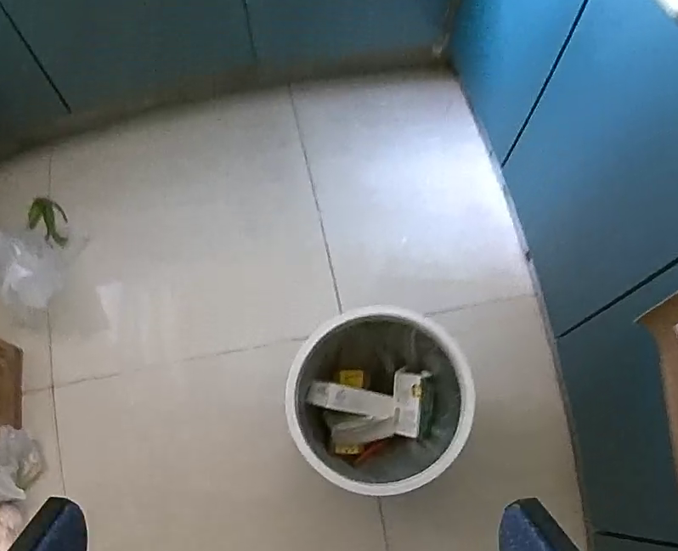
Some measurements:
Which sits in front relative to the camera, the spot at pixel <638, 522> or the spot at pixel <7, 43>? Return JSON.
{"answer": "spot at pixel <638, 522>"}

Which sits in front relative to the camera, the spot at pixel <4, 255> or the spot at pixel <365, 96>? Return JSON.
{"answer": "spot at pixel <4, 255>"}

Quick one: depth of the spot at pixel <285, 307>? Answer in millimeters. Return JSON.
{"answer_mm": 922}

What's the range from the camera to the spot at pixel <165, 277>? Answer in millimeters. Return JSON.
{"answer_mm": 940}

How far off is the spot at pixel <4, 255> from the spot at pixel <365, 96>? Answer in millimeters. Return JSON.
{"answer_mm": 809}

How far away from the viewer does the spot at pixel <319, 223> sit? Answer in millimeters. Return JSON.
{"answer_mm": 982}

